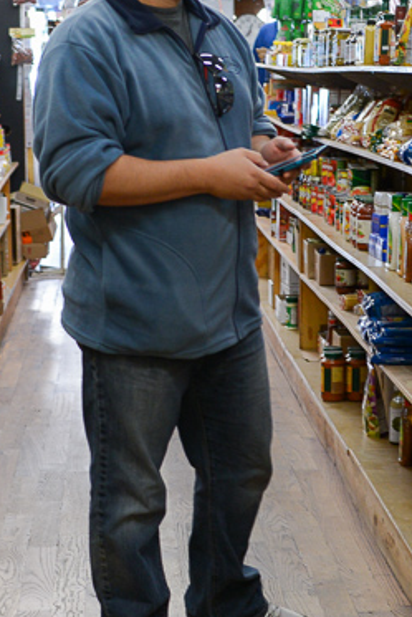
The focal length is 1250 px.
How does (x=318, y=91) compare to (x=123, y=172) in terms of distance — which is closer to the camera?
(x=123, y=172)

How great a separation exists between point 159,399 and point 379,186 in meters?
2.80

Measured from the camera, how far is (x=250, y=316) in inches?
130

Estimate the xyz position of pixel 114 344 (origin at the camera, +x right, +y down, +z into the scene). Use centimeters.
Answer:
(-22, 9, 307)

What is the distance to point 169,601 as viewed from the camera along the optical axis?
3709 millimetres

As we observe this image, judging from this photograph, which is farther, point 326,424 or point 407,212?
point 326,424

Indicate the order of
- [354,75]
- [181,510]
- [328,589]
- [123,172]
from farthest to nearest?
1. [354,75]
2. [181,510]
3. [328,589]
4. [123,172]

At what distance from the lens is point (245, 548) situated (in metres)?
3.54

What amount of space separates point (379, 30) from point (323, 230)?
1.38 meters

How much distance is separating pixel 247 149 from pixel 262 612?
4.63 feet

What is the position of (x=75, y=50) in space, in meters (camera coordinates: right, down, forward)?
(-0.31, -0.62, 2.95)

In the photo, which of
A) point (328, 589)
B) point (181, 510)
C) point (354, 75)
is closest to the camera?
point (328, 589)

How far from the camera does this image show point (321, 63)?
616 centimetres

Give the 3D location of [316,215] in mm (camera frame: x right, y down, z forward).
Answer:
(584, -490, 6599)

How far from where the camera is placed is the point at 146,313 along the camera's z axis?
3.05 metres

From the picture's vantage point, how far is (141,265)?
304 cm

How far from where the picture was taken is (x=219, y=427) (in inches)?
133

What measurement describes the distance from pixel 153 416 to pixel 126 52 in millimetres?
902

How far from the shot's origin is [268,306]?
28.1 feet

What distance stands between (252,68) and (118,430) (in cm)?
107

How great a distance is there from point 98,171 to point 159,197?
0.17m

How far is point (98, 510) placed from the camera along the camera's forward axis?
3208 mm

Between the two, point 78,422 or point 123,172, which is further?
point 78,422
